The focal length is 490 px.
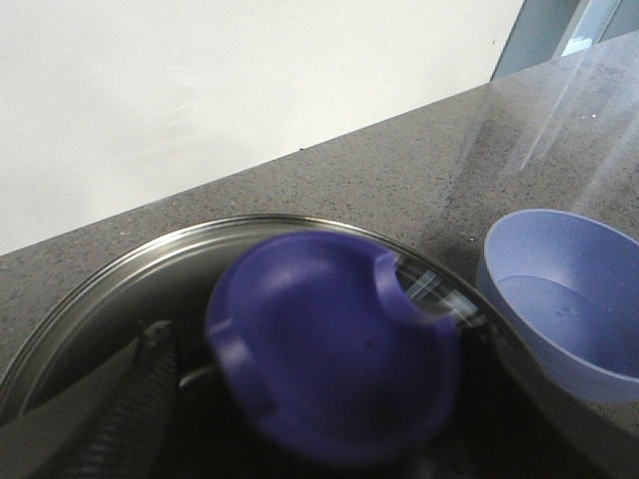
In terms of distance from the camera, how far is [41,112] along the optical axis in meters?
0.309

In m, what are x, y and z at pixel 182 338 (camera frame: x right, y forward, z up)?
(-0.054, 0.193, -0.047)

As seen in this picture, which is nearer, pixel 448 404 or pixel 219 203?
pixel 448 404

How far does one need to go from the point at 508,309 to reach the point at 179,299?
0.709 feet

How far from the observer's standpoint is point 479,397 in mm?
94

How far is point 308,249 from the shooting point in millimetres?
136

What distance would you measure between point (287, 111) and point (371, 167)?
10.5cm

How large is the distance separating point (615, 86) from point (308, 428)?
85.1 cm

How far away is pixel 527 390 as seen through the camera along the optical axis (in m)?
0.081

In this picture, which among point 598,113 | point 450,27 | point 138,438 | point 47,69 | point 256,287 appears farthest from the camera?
point 598,113

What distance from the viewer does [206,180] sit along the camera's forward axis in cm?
44.7

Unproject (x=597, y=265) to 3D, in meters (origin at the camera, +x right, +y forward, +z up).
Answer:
(0.213, 0.382, -0.036)

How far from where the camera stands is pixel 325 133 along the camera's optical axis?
0.528 metres

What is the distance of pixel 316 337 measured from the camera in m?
0.120

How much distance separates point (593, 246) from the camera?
14.92 inches

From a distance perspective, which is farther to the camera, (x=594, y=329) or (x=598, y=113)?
(x=598, y=113)

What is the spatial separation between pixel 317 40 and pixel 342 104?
9.4 cm

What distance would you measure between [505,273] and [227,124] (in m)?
0.260

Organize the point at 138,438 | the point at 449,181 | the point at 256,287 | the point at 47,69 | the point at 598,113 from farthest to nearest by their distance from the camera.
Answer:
the point at 598,113 → the point at 449,181 → the point at 47,69 → the point at 256,287 → the point at 138,438

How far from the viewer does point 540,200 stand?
510mm

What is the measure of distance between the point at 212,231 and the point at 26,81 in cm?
17.7

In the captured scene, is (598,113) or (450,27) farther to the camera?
(598,113)

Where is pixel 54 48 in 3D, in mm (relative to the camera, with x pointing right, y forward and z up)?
(-157, 293, 101)
